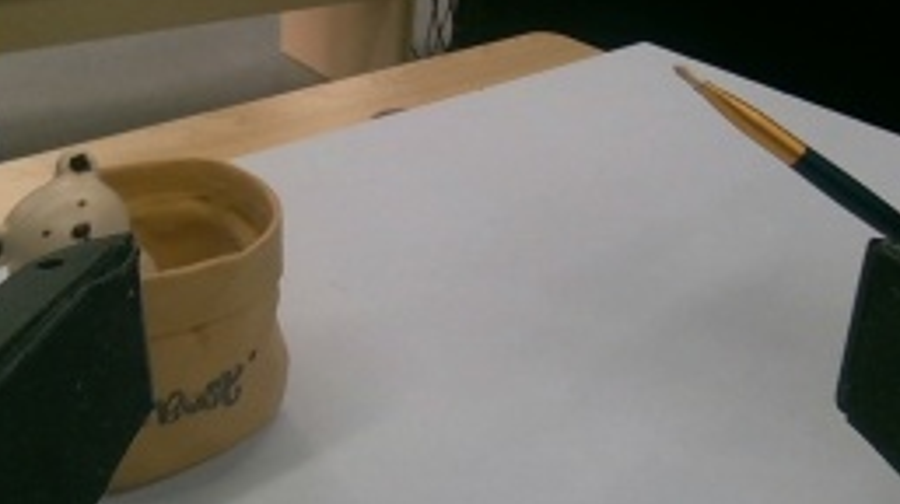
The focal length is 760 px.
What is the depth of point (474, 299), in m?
0.326
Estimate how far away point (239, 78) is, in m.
2.244
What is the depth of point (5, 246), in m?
0.176
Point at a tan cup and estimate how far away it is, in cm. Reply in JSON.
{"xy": [201, 208], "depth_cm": 25.4}
